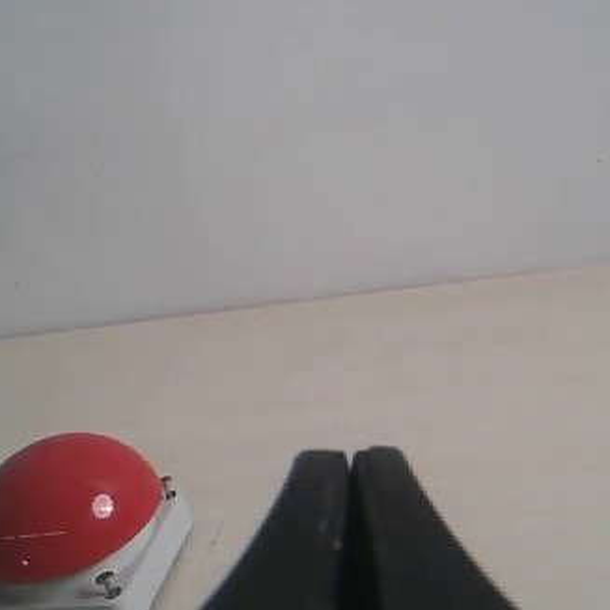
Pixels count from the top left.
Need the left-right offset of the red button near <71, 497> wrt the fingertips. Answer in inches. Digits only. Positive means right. -4.7
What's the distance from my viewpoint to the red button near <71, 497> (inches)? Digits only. 16.3
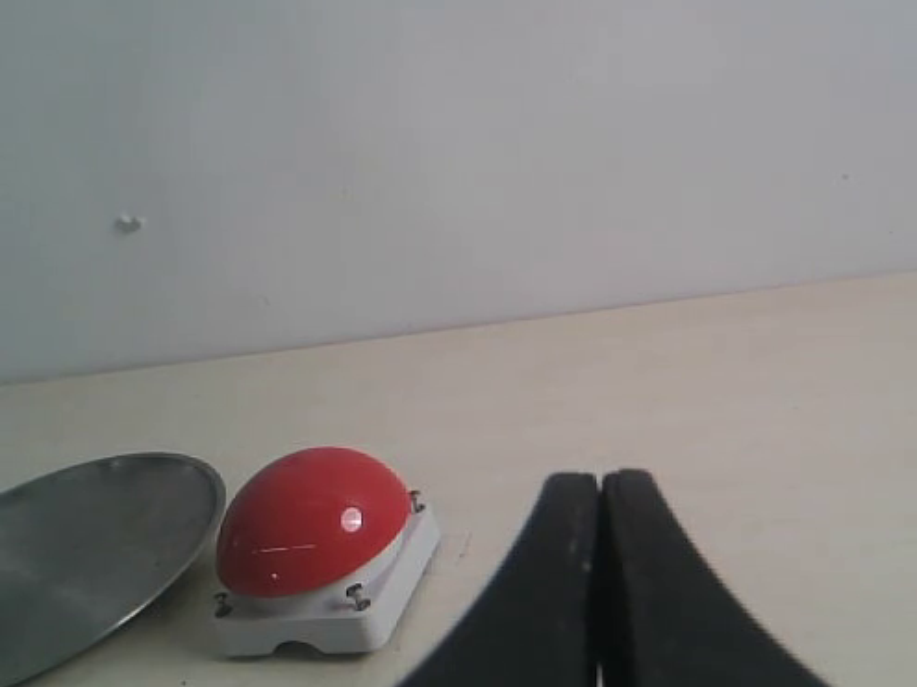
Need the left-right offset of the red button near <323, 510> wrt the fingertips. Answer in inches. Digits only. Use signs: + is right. -4.7
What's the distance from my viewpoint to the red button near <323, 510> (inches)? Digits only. 16.3
